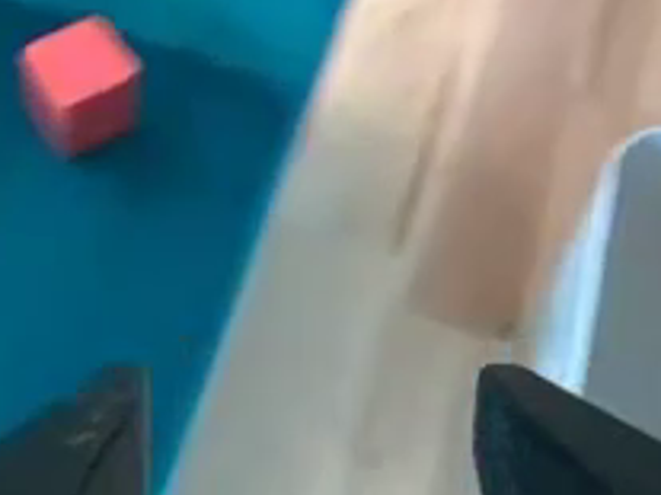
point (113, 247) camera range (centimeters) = 35
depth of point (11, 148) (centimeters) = 36
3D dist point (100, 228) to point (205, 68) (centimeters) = 8
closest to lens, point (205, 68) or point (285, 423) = point (285, 423)
